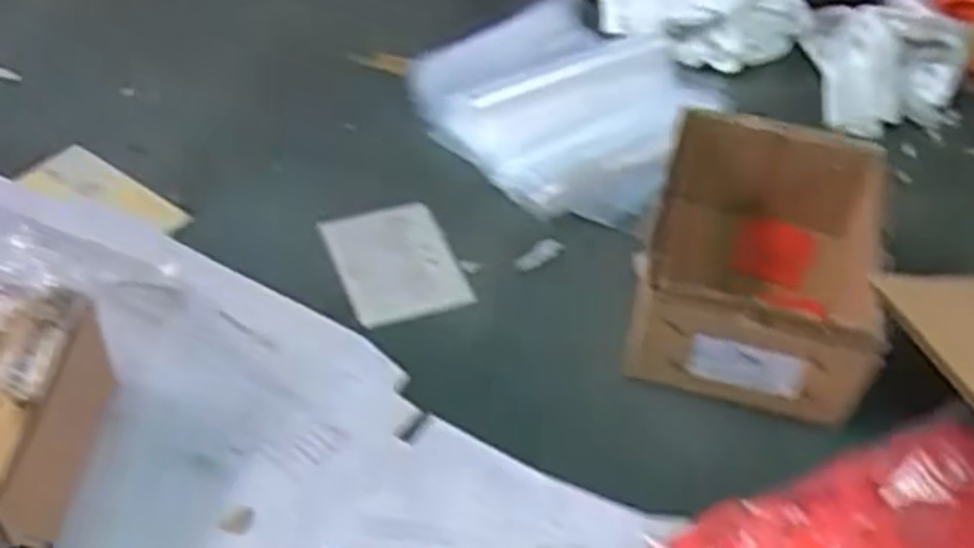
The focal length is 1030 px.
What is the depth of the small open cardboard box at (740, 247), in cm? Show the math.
Opposite edges: (758, 116), (759, 410)
True size ≈ 20.9 cm
Apparent size = √((759 − 758)² + (410 − 116)²) = 294 px
Distance = focal length × true size / apparent size = 1030 × 20.9 / 294 = 73.2 cm
